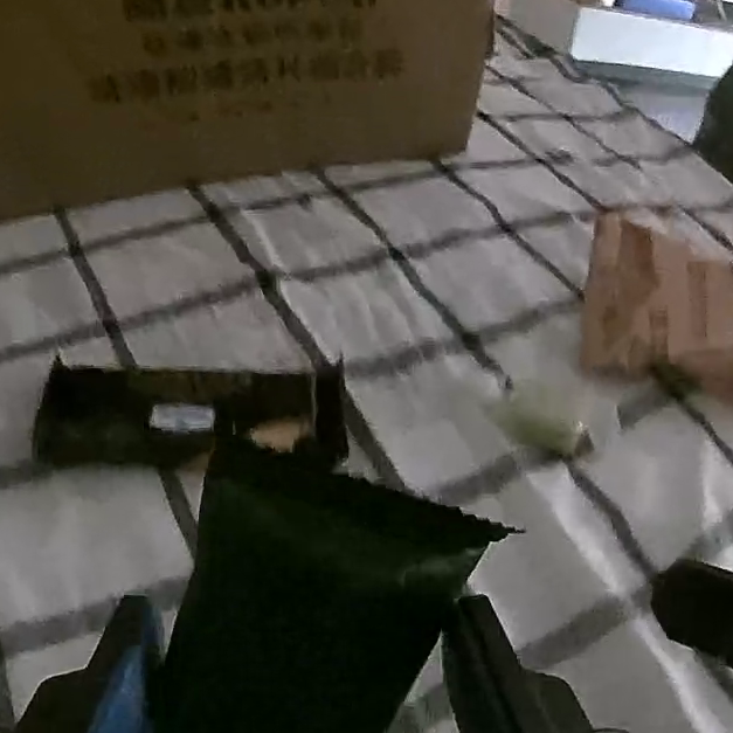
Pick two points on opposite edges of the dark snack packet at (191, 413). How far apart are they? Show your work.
Actual size ≈ 8.9 cm
Edges: (38, 412), (343, 415)
Size in pixels = √((343 - 38)² + (415 - 412)²) = 305 px
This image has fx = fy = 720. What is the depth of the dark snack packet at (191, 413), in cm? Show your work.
Distance from the camera = focal length × actual size / size in pixels = 720 × 8.9 / 305 = 21.0 cm
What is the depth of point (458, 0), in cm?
26.3
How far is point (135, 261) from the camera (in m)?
0.266
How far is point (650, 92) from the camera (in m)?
2.177
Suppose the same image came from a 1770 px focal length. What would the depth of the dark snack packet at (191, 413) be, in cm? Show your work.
Distance from the camera = focal length × actual size / size in pixels = 1770 × 8.9 / 305 = 51.6 cm
